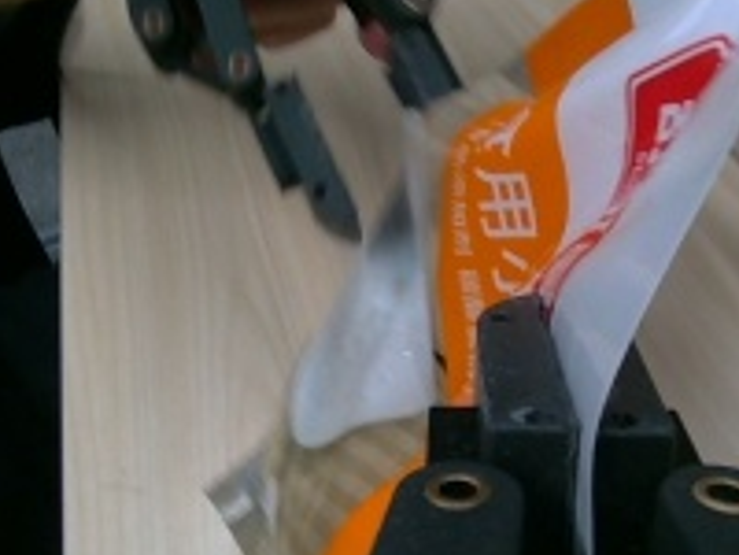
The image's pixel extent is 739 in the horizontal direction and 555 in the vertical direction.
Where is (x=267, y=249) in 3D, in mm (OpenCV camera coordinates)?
(-38, -11, 319)

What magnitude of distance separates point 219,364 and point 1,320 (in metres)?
0.20

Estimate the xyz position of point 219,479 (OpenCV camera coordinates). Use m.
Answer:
(-0.047, 0.064, 0.260)

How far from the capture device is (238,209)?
34.0 centimetres

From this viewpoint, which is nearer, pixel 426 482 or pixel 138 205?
pixel 426 482

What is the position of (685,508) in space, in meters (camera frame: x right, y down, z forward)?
(0.026, 0.019, 0.064)

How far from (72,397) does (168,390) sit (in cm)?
3.8

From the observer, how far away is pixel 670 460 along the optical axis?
74 mm

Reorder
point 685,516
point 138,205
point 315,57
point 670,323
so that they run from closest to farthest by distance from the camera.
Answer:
point 685,516, point 670,323, point 138,205, point 315,57

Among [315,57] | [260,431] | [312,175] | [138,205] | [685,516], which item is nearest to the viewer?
[685,516]

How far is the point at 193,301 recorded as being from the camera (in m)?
0.31

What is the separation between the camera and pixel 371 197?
0.32 metres

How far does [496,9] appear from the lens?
377 millimetres

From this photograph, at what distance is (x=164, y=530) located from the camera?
255 mm

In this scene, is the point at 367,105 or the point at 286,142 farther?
the point at 367,105

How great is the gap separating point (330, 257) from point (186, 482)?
0.10 metres

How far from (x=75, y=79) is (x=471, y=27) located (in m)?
0.21

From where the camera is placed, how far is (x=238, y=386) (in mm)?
281

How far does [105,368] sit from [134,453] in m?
0.04

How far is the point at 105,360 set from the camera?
0.31 metres

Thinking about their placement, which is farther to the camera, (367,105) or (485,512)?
(367,105)

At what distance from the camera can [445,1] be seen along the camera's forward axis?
1.285 feet

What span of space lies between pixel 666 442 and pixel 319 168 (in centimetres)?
13.0
